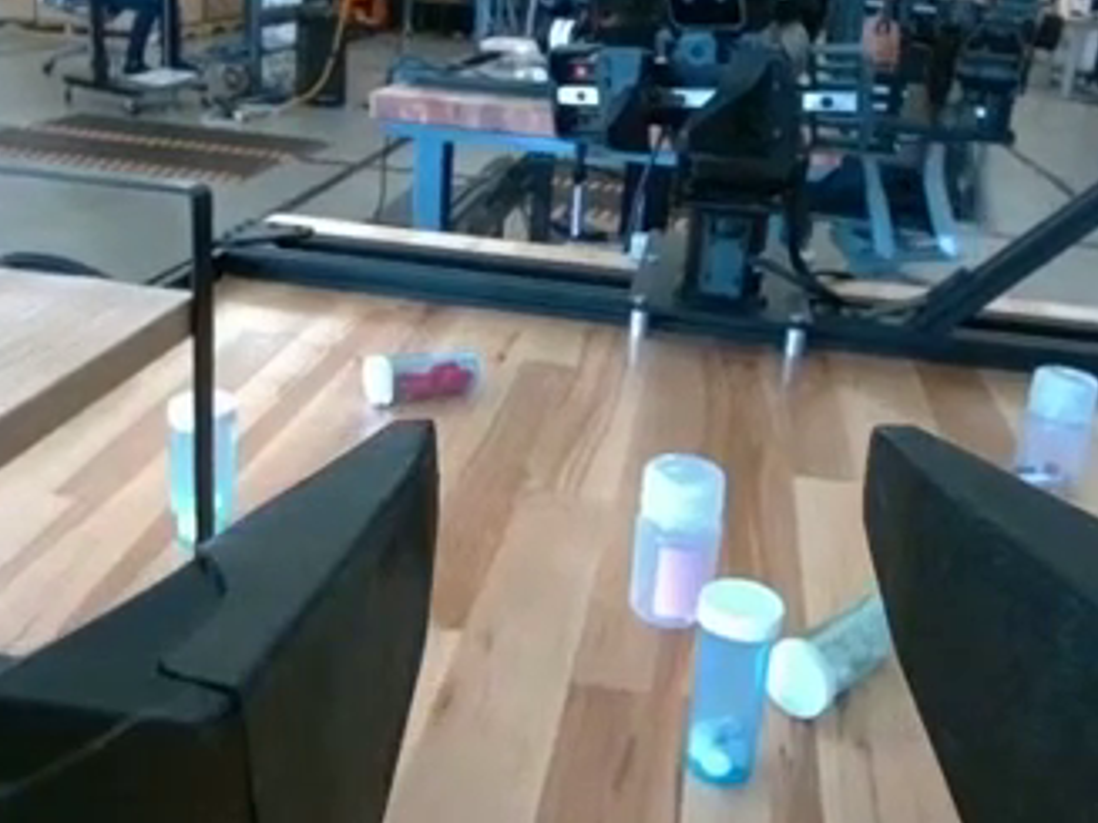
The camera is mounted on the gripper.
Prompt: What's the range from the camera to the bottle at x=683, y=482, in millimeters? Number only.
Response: 420

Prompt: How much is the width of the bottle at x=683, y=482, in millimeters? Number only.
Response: 31

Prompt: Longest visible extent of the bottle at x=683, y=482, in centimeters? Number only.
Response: 7

